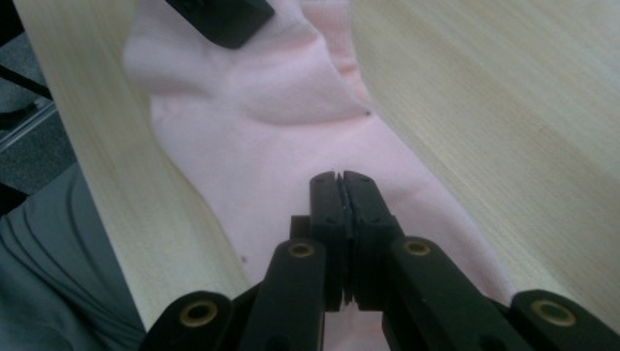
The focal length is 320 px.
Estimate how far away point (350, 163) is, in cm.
11.4
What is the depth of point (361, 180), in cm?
9.0
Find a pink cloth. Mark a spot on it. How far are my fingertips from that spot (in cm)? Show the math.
Where the fingertips would meet: pixel (334, 194), depth ≈ 11.2 cm
Pink cloth: pixel (265, 120), depth ≈ 13.1 cm
Forward = object depth - fingertip depth = 13.1 - 11.2 = 1.9 cm
Right of the fingertips ≈ -2.7 cm
Down from the fingertips ≈ -2.9 cm
Distance = √(forward² + right² + down²) = √(1.9² + (-2.7)² + (-2.9)²) = 4.4 cm
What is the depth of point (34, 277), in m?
0.217
